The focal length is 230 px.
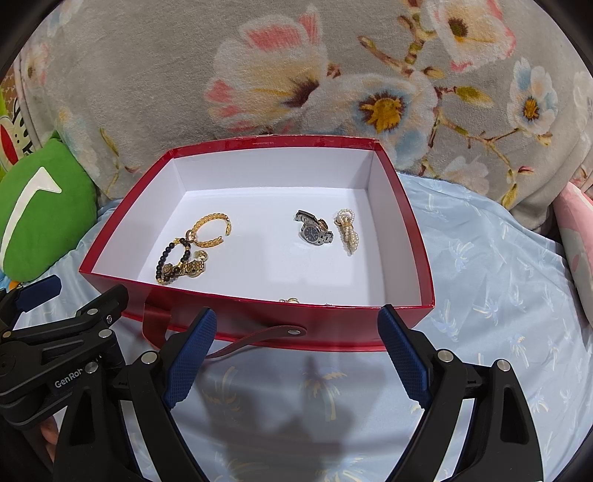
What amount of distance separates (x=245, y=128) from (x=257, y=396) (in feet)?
1.138

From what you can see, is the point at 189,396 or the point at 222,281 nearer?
the point at 189,396

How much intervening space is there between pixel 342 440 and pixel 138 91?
1.660ft

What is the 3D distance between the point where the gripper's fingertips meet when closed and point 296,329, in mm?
43

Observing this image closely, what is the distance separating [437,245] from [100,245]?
1.420 feet

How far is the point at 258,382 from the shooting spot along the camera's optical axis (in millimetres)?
181

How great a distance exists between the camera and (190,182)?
0.355 meters

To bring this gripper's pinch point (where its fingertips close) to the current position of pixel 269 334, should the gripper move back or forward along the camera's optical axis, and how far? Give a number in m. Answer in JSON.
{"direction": "forward", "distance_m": 0.039}

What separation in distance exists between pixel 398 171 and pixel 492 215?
0.204 meters

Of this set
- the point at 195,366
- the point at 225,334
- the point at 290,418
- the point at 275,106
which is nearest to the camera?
the point at 195,366

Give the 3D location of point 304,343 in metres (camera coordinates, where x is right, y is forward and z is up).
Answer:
(0.006, 0.197, -0.086)

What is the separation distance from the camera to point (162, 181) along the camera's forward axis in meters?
0.302

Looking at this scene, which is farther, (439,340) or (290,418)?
(439,340)

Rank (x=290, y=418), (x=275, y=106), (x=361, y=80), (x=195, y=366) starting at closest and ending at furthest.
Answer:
(x=195, y=366) → (x=290, y=418) → (x=361, y=80) → (x=275, y=106)

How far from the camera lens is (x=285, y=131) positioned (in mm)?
319

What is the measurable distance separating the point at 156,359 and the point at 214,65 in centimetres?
33.5

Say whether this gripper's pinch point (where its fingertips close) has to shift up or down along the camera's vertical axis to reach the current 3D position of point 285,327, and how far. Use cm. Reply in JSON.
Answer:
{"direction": "down", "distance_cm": 2.1}

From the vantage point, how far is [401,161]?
1.152 ft

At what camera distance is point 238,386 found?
0.582ft

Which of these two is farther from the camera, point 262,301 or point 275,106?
point 275,106

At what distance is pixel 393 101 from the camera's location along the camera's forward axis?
0.258 meters

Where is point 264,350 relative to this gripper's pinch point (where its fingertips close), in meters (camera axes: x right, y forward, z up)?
(-0.033, 0.076, -0.061)

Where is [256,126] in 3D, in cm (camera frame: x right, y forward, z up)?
(-6.3, 30.9, 18.6)

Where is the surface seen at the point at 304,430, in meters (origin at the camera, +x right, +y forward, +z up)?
(0.005, 0.149, -0.152)

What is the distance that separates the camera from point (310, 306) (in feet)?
0.447

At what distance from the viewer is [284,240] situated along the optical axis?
0.289 m

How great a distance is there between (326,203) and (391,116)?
0.169 m
